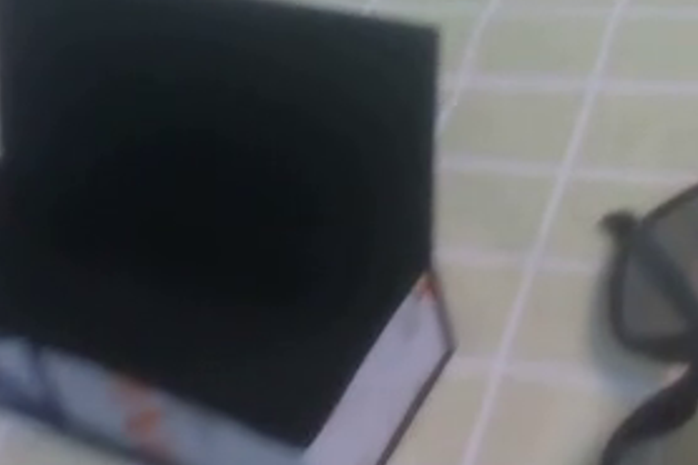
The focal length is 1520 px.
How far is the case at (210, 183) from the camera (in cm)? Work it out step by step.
Physical span ≈ 14.0 cm
Edges: (115, 451), (275, 1)
Apparent span = √((275 − 115)² + (451 − 1)²) = 478 px
Distance = focal length × physical span ÷ apparent span = 1520 × 14.0 ÷ 478 = 44.5 cm
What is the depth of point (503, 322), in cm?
46.3
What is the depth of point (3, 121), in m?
0.486
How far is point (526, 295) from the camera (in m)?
0.469
